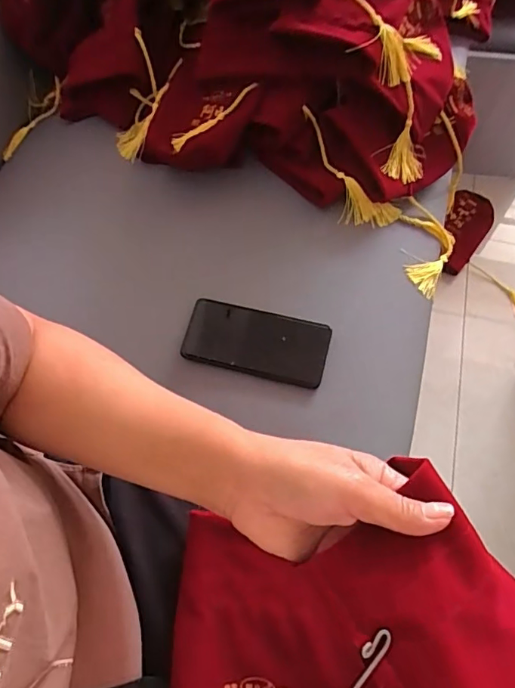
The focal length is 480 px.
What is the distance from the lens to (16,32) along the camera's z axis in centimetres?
76.6

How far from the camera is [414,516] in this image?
0.258m

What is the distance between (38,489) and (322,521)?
7.32 inches

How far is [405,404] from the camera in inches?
21.43

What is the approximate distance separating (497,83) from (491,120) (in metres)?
0.097

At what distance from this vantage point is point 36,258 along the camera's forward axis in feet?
2.432

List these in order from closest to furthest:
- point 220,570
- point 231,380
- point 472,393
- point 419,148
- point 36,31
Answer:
point 220,570, point 231,380, point 419,148, point 36,31, point 472,393

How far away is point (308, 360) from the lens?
533 mm

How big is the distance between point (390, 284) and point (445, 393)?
0.444 m

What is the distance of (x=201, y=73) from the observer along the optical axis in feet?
2.101

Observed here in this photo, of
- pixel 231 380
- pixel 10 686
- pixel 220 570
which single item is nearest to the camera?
pixel 10 686

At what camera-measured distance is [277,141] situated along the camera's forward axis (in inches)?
23.87

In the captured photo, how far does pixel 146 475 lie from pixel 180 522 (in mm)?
108

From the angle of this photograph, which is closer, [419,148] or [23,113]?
[419,148]

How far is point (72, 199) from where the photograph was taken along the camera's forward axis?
723 millimetres

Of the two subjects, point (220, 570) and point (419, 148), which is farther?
point (419, 148)

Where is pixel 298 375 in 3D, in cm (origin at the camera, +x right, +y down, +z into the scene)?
(4.5, 3.4, 52.9)

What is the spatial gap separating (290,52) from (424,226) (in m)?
0.269

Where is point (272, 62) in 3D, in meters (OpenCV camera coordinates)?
(0.018, -0.338, 0.580)

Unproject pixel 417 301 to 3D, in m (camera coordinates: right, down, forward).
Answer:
(0.196, -0.052, 0.589)

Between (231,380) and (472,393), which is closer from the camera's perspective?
(231,380)

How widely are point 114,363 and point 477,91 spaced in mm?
1015

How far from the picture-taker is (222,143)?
0.617m
